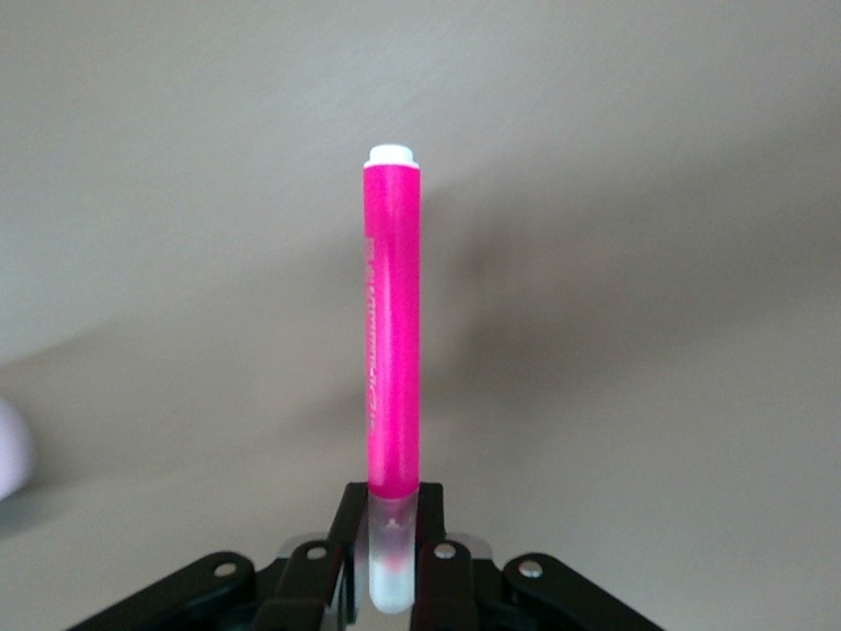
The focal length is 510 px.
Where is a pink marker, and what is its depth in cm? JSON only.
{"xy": [392, 174], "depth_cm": 11.8}
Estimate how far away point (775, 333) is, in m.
0.25
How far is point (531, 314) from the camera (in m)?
0.26
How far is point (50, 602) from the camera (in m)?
0.33
